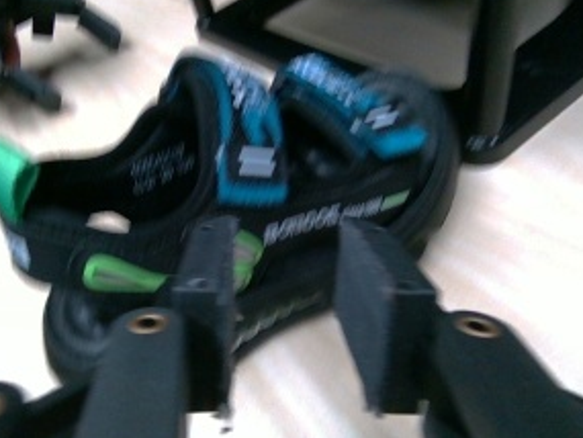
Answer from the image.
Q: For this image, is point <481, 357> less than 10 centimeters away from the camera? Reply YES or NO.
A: YES
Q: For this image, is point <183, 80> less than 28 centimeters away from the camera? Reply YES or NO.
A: YES
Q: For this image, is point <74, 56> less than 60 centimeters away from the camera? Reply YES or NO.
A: YES
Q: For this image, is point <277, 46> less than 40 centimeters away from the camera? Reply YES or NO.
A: YES
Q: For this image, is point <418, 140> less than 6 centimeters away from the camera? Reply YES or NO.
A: NO
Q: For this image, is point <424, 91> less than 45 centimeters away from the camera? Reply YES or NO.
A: YES
